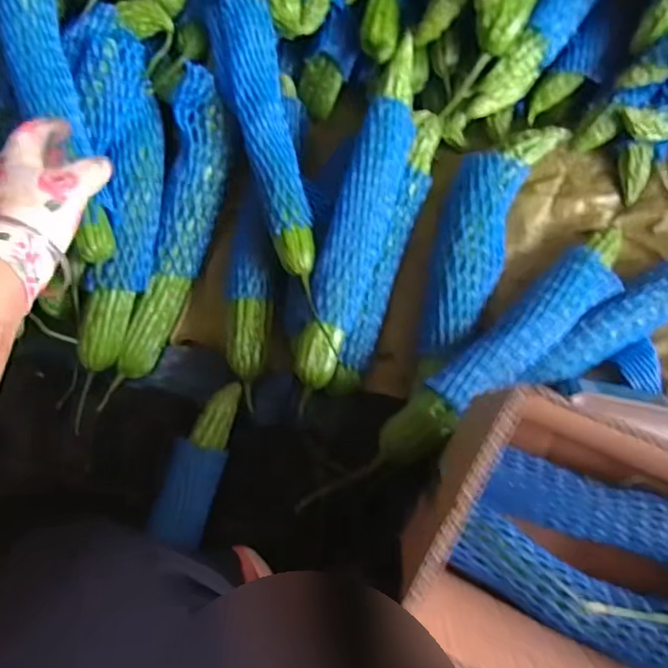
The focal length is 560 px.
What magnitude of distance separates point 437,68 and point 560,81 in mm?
130

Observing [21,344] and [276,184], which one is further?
[21,344]

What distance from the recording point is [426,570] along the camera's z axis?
0.972 feet

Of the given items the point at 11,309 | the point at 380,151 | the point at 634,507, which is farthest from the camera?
the point at 380,151

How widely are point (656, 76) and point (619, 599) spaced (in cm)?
49.0

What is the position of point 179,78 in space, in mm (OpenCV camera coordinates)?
(-161, -264, 607)

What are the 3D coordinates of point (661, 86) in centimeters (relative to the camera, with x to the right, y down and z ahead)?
(33.2, -24.8, 58.6)

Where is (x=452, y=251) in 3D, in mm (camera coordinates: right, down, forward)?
(126, -87, 602)

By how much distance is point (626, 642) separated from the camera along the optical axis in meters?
0.409

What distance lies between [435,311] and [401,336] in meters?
0.065

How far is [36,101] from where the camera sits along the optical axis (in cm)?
55.6

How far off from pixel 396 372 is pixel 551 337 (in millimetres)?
171

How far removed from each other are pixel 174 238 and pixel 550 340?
0.417m

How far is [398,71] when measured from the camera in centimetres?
58.7

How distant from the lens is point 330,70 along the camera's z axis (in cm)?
65.8

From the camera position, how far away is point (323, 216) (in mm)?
614

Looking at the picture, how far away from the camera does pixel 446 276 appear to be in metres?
0.598

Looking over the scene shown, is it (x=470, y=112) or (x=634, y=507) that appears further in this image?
(x=470, y=112)

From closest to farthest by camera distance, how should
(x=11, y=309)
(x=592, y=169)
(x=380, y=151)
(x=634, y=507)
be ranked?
(x=11, y=309) → (x=634, y=507) → (x=380, y=151) → (x=592, y=169)

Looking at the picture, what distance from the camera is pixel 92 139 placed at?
0.595m

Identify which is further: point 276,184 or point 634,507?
point 276,184

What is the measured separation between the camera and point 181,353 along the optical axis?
26.19 inches

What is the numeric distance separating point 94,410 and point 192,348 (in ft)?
0.425
